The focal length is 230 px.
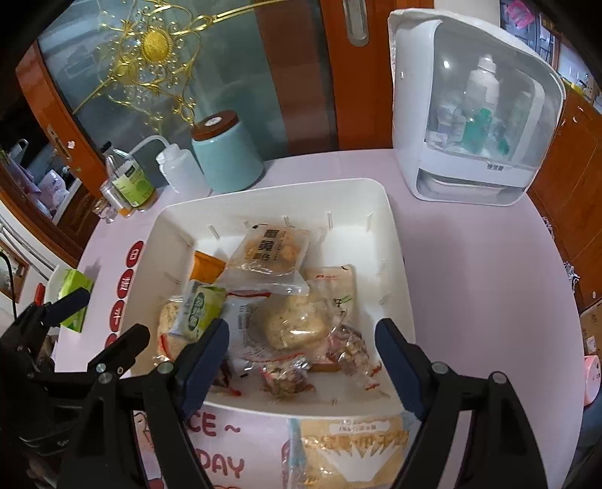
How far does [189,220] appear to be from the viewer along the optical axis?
31.8 cm

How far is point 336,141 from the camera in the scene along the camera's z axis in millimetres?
449

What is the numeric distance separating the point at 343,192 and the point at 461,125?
0.20m

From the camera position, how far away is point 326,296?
9.61 inches

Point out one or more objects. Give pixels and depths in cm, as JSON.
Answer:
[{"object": "wafer pack", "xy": [350, 448], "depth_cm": 16.5}, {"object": "nut bag", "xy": [288, 372], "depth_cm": 19.9}]

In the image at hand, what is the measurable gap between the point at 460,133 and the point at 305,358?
1.113ft

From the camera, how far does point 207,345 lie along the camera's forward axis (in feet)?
0.29

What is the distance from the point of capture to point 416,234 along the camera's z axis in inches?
11.92

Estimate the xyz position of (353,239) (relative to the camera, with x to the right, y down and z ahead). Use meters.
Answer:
(0.072, -0.028, 0.313)

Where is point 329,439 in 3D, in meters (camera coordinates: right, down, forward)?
(0.028, 0.179, 0.176)

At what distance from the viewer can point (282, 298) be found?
24.4 cm

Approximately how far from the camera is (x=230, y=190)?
39.8cm

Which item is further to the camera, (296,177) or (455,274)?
(296,177)

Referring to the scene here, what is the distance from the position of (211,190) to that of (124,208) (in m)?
0.26

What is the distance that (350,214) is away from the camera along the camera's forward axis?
0.30m

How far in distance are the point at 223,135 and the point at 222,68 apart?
6.17 inches

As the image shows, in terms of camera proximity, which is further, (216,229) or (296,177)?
(296,177)

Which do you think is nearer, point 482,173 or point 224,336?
point 224,336
